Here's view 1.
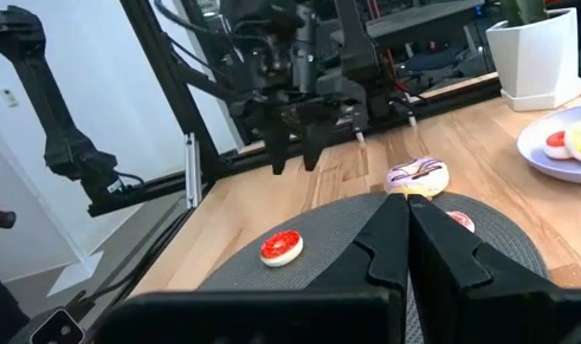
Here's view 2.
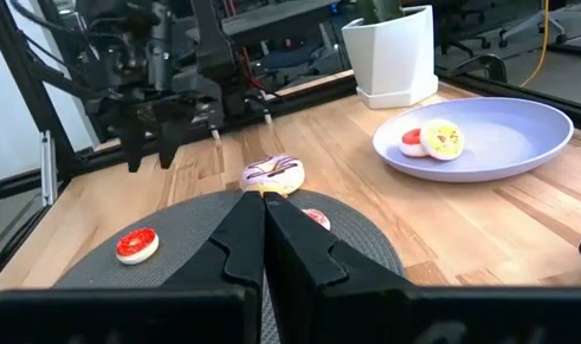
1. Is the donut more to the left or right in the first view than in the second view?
right
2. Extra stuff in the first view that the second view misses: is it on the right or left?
left
